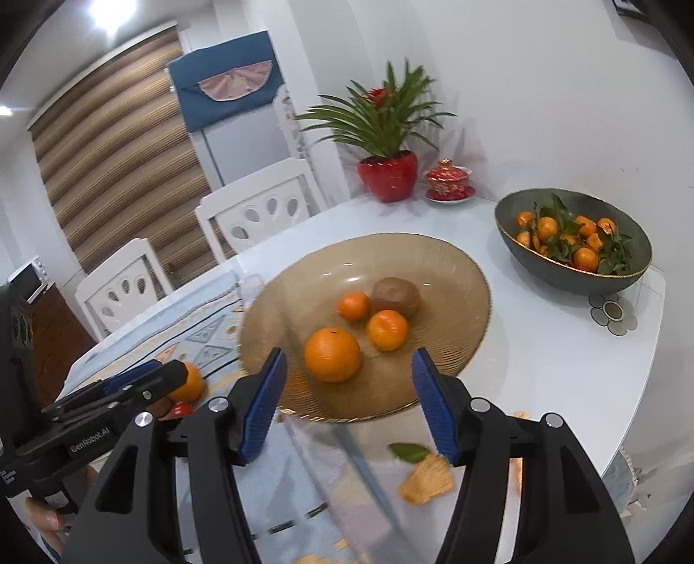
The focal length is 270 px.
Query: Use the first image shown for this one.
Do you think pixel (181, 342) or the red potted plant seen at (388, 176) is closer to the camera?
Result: Pixel (181, 342)
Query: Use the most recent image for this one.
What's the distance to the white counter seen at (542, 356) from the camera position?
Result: 22.6 centimetres
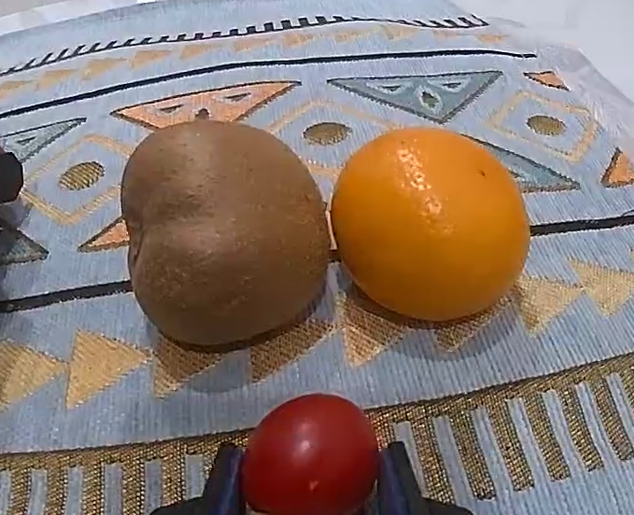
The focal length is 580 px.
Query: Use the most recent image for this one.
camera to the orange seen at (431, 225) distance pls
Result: 14.2 centimetres
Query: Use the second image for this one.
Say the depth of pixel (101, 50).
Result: 30.4 centimetres
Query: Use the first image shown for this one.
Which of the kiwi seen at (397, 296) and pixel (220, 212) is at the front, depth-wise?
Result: The kiwi seen at (397, 296)
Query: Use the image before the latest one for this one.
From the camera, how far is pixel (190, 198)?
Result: 153.6 centimetres
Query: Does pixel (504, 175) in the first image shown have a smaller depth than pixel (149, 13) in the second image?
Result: No
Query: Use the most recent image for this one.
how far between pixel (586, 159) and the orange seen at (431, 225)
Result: 12.3 centimetres
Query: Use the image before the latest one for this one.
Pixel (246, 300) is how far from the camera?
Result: 43.5 centimetres
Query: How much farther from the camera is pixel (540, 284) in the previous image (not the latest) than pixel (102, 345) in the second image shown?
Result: 14.4 centimetres
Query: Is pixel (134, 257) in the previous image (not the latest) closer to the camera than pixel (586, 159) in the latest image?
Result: No
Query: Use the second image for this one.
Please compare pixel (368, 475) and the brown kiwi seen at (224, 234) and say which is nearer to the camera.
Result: Pixel (368, 475)
